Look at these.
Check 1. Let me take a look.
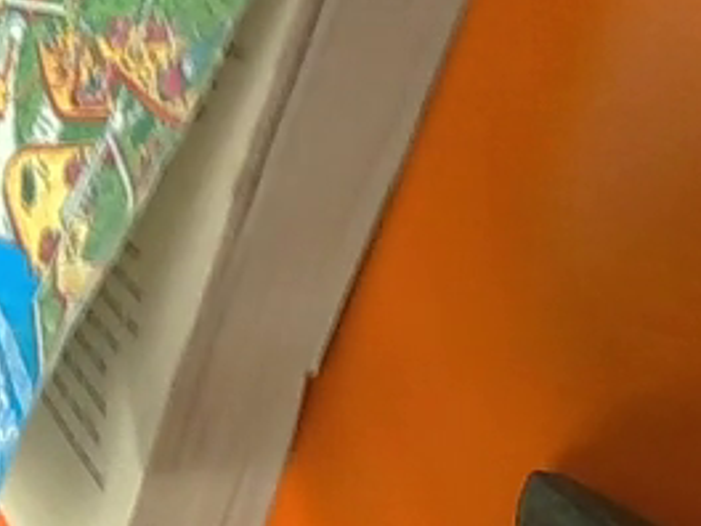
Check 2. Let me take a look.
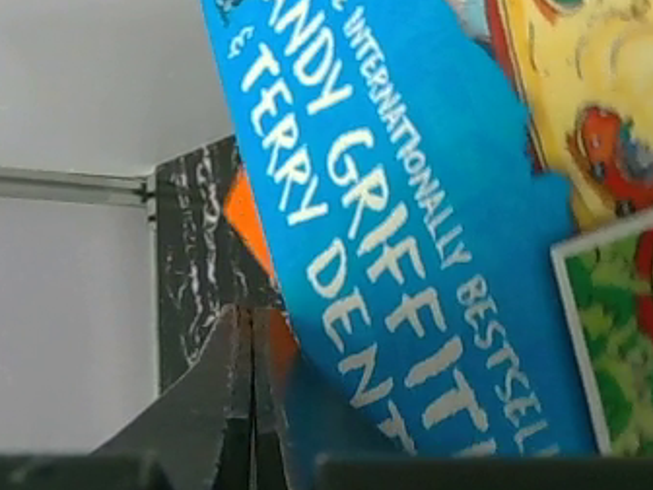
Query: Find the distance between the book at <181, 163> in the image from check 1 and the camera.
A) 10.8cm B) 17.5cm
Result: B)
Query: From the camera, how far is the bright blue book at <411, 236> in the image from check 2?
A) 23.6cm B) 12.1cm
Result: B)
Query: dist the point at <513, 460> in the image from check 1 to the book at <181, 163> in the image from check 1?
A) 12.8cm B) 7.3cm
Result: B)
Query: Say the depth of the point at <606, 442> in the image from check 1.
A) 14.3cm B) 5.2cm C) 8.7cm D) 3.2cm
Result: A)
